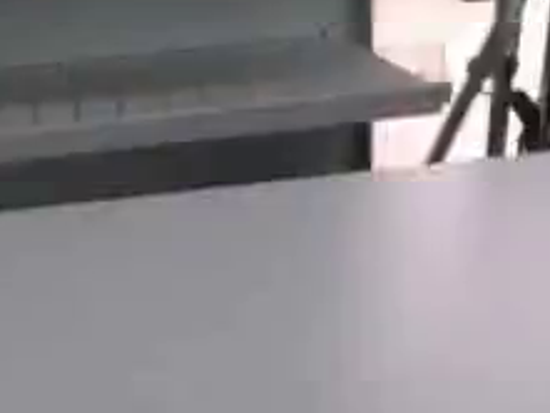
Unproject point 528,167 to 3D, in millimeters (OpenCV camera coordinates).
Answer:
(175, -25, 626)

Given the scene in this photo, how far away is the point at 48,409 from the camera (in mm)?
331

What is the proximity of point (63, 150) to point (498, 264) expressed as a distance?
691mm

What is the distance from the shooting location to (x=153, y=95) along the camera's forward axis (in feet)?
3.79

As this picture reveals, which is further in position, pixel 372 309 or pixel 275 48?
pixel 275 48

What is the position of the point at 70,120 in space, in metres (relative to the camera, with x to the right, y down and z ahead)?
(-0.268, -0.112, 1.061)

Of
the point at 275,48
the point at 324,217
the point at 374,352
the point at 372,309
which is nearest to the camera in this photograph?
the point at 374,352

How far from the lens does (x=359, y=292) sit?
437 millimetres

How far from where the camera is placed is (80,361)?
36.9 centimetres

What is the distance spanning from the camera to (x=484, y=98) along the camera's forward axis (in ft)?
5.03

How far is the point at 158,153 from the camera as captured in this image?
4.574 feet

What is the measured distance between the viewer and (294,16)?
4.706 ft

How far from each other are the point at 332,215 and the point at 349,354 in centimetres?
17.6

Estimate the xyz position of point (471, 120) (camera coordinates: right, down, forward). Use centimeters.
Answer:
(33.8, -14.7, 156.4)

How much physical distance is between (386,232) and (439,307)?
99 millimetres

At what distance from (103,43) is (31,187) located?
268 mm

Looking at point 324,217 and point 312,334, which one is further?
point 324,217

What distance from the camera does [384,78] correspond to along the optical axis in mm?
1191

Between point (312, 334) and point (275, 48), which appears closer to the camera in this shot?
point (312, 334)

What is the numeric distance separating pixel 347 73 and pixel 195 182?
34.7 cm

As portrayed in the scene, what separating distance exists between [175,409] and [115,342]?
0.07m

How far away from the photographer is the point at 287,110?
1.10 metres

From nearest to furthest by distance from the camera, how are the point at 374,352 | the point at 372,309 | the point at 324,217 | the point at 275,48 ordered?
1. the point at 374,352
2. the point at 372,309
3. the point at 324,217
4. the point at 275,48
